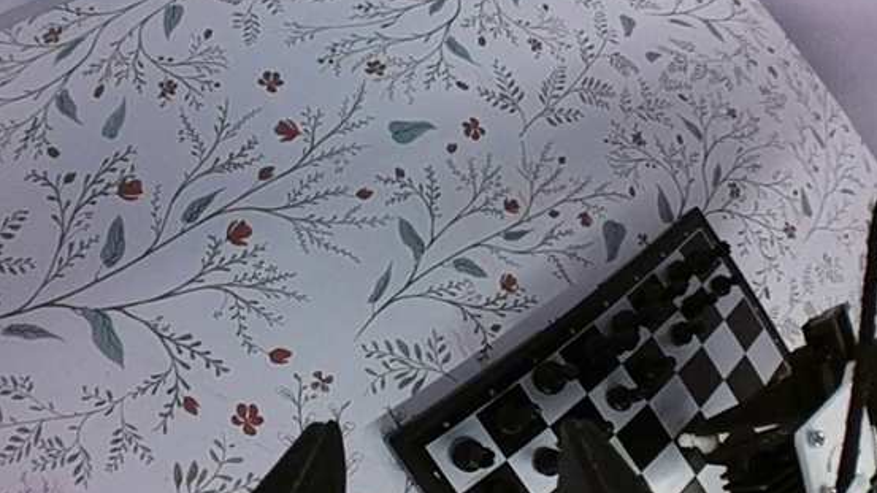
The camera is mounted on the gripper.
Question: Is the floral table cloth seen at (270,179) at a distance of less than 11 centimeters from the tips of the gripper fingers? True or false?
Answer: False

